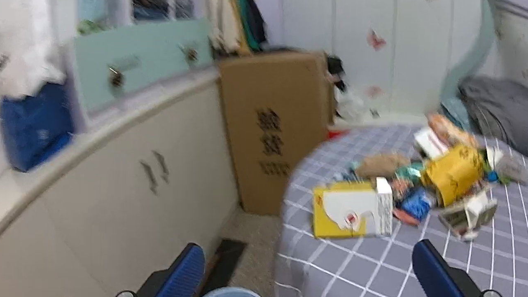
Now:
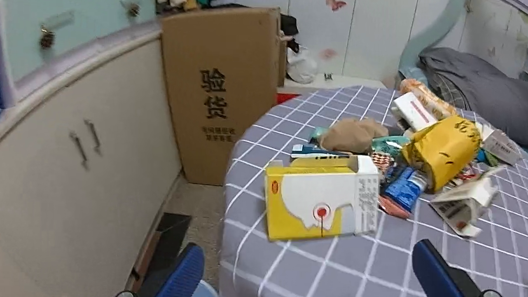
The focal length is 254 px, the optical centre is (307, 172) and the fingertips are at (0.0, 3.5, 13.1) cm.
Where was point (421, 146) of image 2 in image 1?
[430, 172]
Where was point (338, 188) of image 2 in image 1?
[363, 202]
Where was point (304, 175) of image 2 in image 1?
[339, 192]
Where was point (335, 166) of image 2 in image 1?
[361, 186]
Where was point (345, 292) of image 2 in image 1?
[365, 272]
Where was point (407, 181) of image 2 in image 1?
[419, 198]
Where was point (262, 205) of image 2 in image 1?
[311, 216]
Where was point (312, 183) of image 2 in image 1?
[344, 198]
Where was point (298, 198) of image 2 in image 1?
[335, 208]
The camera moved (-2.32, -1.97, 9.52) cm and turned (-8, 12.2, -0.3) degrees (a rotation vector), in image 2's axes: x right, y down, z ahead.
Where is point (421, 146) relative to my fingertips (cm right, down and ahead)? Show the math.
Match in image 1: (430, 172)
Lens distortion: too large to triangulate
Depth by eye ≈ 25.3 cm
Right of the camera ≈ 12.2 cm
Down from the camera ≈ -2.8 cm
From the fingertips = (right, down, depth) − fingertips = (12.2, -2.8, 25.3) − (0.0, 3.5, 13.1) = (12.2, -6.3, 12.2) cm
If I closed now, would that point be between the fingertips? no
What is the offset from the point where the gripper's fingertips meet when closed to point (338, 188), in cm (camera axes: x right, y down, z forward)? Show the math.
Match in image 1: (363, 202)
Lens distortion: small
With the camera's turn undone = (363, 202) rotated by (8, -12.2, 0.3) degrees = (308, 166)
Shift in x = 308 − 338 = -30 px
Pixels from centre = 308 − 307 = 1 px
Depth = (focal length × move right − pixels from centre × move ahead) ÷ shift = (254 × (-2.32) − 1 × 9.52) ÷ (-30) = (-589.28 − 9.52) ÷ (-30) = -598.8 ÷ (-30) = 20.0 cm
Right of the camera = (x − centre x) × depth ÷ focal length = (338 − 307) × 20.0 ÷ 254 = 2.4 cm
Down from the camera = (y − centre y) × depth ÷ focal length = (188 − 172) × 20.0 ÷ 254 = 1.3 cm
From the fingertips = (right, down, depth) − fingertips = (2.4, 1.3, 20.0) − (0.0, 3.5, 13.1) = (2.4, -2.2, 6.9) cm
If I closed now, would that point be between the fingertips? no
